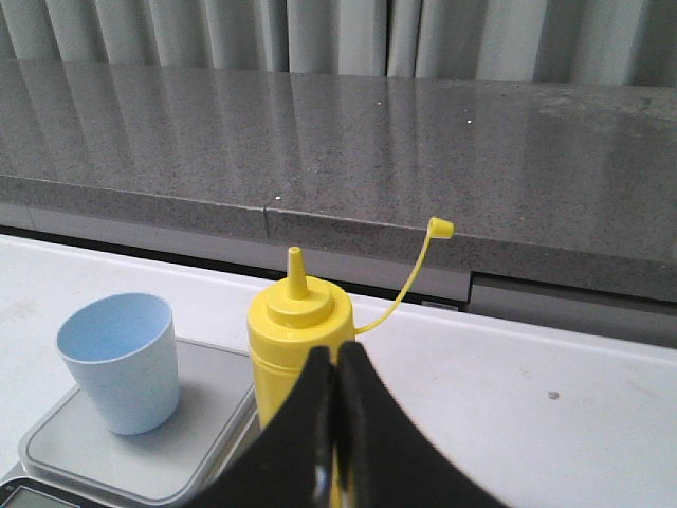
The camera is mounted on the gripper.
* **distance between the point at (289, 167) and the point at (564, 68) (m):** 0.662
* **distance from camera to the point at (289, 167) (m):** 0.662
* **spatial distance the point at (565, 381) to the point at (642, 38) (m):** 0.774
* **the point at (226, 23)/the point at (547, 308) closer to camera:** point at (547, 308)
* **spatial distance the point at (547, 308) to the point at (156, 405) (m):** 0.376
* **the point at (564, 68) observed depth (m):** 1.019
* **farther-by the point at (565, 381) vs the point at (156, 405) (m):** 0.089
